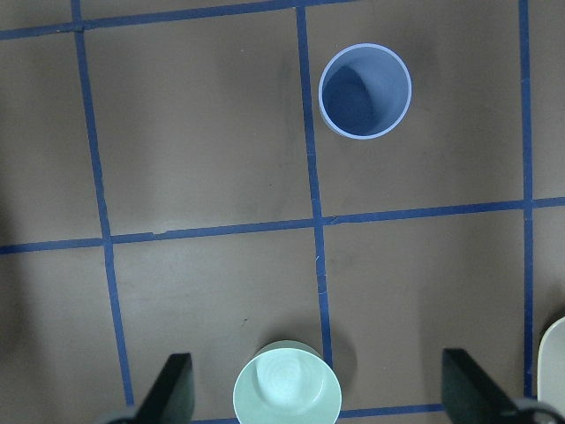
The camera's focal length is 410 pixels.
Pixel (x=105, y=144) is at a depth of 45.8 centimeters.
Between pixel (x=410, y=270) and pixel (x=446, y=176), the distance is 11.5 centimeters.
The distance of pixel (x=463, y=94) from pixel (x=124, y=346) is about 48.6 centimeters.
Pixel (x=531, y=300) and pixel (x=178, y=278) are 41.2 centimeters apart.
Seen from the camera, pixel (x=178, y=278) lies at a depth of 47.8 centimeters.
